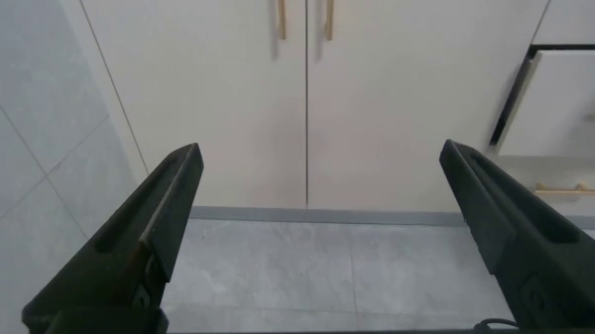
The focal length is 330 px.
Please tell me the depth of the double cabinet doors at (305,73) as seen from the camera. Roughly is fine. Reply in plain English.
Roughly 66 centimetres.
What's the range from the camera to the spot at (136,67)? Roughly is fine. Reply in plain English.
The spot at (136,67) sits about 66 centimetres away.
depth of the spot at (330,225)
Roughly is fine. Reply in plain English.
Roughly 99 centimetres.
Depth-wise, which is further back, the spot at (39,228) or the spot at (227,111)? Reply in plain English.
The spot at (227,111) sits farther back.
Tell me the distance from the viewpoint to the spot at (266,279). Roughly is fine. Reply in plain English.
Depth: 86 centimetres.
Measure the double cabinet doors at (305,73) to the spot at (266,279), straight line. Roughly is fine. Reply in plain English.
It's about 54 centimetres.
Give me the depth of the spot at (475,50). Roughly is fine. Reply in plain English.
I'd say 61 centimetres.
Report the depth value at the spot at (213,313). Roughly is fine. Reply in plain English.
Around 78 centimetres.
